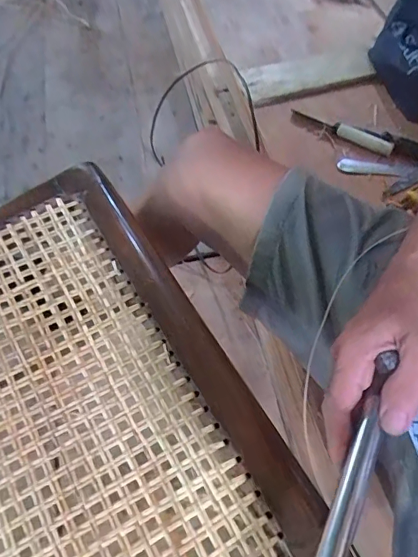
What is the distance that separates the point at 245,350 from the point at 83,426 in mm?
511

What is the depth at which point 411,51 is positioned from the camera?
752 mm

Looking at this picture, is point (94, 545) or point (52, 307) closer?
point (94, 545)

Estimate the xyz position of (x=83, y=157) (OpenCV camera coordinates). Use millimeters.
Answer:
(-317, -307, 1201)

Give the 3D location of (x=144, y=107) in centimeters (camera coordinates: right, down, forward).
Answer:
(-16.3, -43.2, 118.7)

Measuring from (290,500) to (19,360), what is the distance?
10.45 inches

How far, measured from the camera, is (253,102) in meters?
0.805

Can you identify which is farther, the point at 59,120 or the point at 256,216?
the point at 59,120

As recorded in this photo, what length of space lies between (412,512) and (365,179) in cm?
49.1

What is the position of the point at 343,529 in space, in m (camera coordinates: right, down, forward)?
(0.087, 0.162, 0.303)

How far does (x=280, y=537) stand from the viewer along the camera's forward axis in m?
0.353

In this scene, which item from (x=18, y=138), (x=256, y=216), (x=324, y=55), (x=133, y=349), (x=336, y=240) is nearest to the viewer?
(x=133, y=349)

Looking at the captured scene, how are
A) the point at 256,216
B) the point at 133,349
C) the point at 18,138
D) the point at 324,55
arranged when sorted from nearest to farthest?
the point at 133,349 → the point at 256,216 → the point at 324,55 → the point at 18,138

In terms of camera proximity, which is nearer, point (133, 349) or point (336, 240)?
point (133, 349)

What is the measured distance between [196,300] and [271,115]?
1.238 feet

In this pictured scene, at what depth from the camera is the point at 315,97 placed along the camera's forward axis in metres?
0.815

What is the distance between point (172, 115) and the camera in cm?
116.5

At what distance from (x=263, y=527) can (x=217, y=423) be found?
86 millimetres

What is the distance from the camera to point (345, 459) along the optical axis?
32.1 centimetres

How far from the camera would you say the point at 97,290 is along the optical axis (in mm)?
471

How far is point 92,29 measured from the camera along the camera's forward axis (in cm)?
134.2

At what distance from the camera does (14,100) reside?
118.9 centimetres

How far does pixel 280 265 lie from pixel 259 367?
382mm
